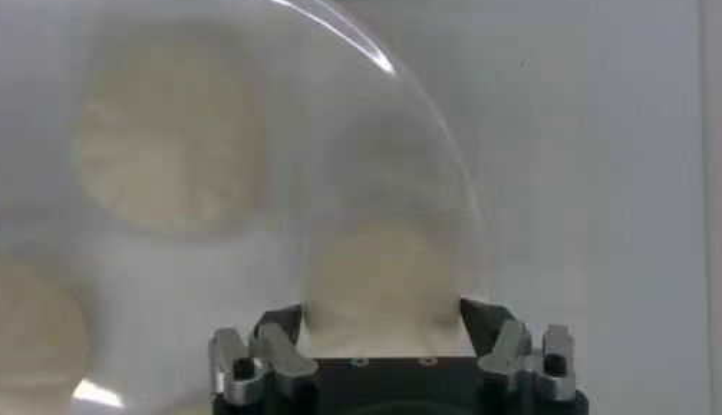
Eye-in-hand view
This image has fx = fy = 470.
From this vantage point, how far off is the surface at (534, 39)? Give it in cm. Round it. 28 cm.
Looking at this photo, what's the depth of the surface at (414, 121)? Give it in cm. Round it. 25 cm.
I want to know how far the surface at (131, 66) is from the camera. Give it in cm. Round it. 21 cm.
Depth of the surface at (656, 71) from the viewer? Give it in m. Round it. 0.31 m.
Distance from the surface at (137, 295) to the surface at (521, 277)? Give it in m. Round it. 0.21 m.
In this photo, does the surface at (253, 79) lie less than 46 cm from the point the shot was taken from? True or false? True.
